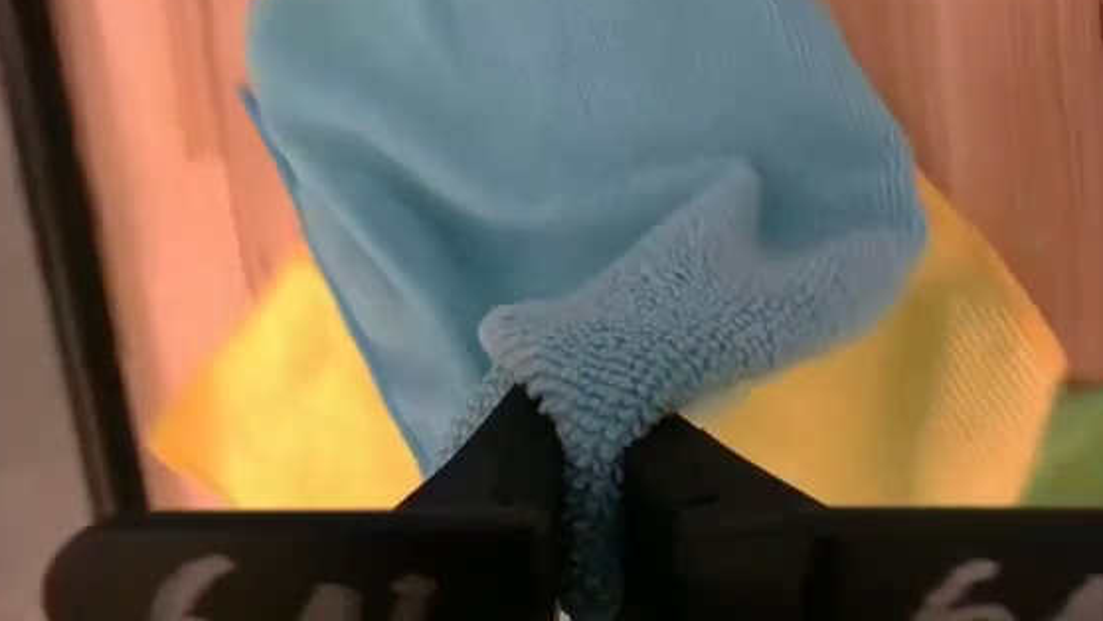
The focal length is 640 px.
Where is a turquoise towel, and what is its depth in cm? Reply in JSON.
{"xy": [588, 145], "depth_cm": 20.8}
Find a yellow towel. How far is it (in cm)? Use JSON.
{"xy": [896, 424], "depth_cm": 18.1}
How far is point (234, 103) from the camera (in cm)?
27.0
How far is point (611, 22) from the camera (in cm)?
20.2
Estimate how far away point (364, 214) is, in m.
0.235
